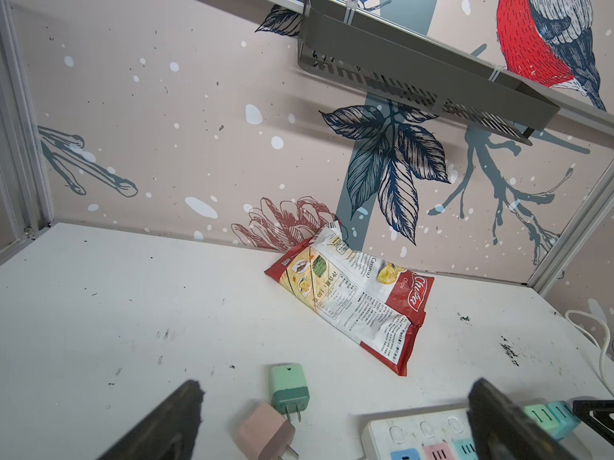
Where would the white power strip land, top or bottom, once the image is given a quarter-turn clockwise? bottom
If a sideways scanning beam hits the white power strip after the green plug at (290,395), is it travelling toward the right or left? right
